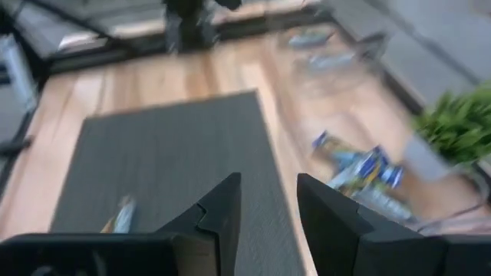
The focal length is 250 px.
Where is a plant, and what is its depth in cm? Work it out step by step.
Pixel: (454, 127)
Edge pixels: (450, 93), (466, 162)
Size in pixels = √((466 - 450)² + (162 - 93)²) = 71 px
True size ≈ 8.8 cm
Depth = focal length × true size / size in pixels = 250 × 8.8 / 71 = 31.0 cm
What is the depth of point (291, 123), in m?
0.47
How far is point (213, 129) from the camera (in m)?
0.47
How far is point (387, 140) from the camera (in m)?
0.43
